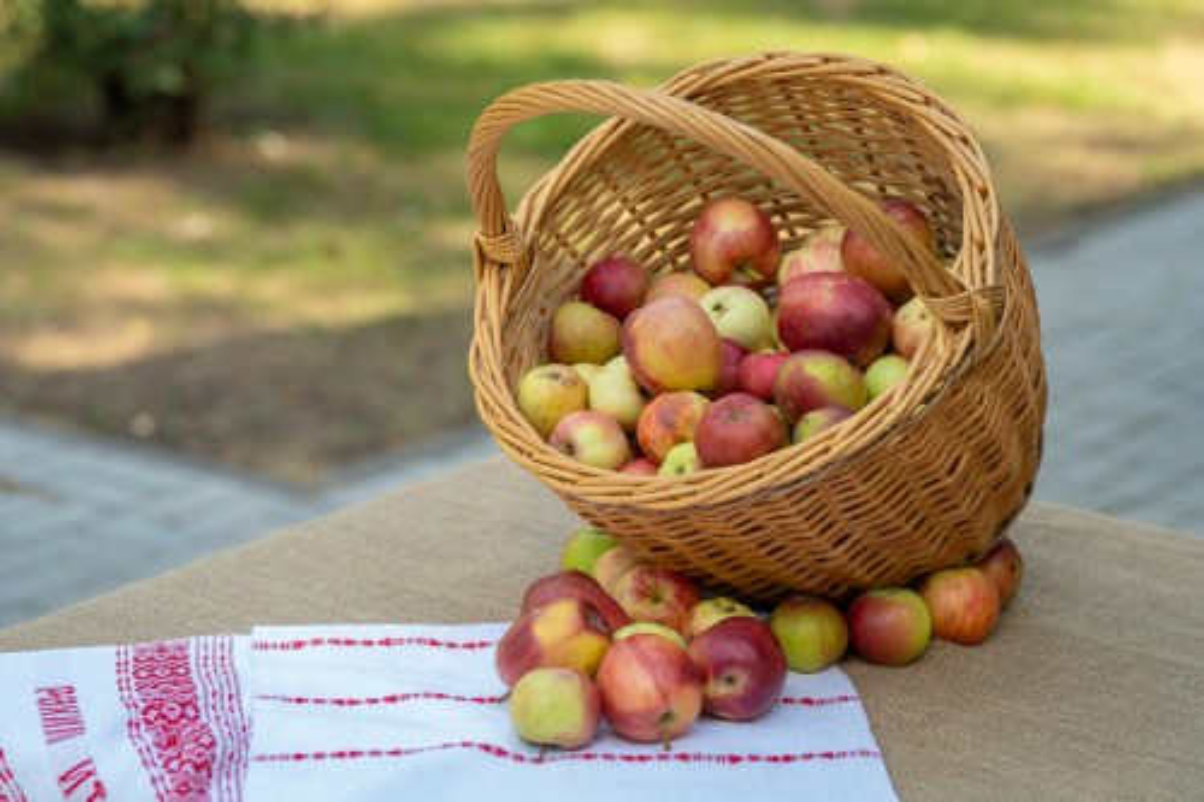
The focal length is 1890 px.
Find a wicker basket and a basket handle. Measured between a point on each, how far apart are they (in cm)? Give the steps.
Wicker basket: at (805, 184), depth ≈ 115.3 cm
Basket handle: at (728, 143), depth ≈ 115.6 cm
Gap across the image ≈ 5.3 cm
Depth gap = 115.6 - 115.3 = 0.3 cm
Distance = √(gap across the image² + depth gap²) = √(5.3² + 0.3²) = 5.3 cm
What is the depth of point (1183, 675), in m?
1.256
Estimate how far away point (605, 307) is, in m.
1.420
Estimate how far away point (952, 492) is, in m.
1.211
